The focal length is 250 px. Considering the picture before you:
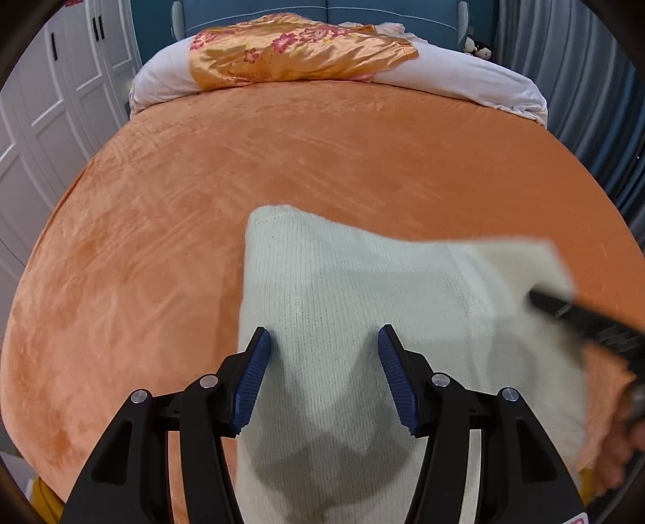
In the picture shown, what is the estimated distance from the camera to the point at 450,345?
13.0 cm

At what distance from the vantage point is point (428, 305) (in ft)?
0.467

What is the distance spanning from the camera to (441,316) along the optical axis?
5.48 inches

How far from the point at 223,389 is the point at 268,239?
0.362ft

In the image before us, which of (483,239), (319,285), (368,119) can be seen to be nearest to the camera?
(319,285)

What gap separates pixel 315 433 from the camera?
0.321 ft

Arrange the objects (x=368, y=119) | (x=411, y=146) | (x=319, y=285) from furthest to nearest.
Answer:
(x=368, y=119) > (x=411, y=146) > (x=319, y=285)

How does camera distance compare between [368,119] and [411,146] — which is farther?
[368,119]

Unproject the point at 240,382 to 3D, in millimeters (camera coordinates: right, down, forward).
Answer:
(-28, 38, 76)

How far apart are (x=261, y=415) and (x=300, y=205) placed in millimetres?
223

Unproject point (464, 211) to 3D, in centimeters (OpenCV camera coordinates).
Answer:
(17.7, -7.3, 27.1)

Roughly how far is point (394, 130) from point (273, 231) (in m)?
0.357

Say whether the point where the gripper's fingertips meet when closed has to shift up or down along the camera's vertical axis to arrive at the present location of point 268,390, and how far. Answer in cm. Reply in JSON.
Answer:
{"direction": "down", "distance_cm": 2.3}

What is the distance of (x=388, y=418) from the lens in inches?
3.93

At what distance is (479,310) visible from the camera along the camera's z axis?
0.475 feet

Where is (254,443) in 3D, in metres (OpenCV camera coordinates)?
(-0.034, 0.085, 0.098)

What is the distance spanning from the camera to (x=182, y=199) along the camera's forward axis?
0.965ft

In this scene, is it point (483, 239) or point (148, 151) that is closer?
point (483, 239)

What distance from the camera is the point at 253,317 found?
130mm

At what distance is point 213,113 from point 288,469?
66.3 cm

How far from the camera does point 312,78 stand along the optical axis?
60.5cm

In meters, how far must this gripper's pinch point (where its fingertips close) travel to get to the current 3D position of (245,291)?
0.054

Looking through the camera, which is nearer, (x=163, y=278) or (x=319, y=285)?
(x=319, y=285)

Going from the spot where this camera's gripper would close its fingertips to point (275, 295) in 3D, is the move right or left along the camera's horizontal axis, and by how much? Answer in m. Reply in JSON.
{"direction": "left", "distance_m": 0.026}

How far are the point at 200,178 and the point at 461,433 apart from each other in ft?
1.279

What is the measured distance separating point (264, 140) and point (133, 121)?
2.131 ft

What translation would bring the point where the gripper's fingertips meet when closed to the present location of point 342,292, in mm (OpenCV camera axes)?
(11, -23, 8)
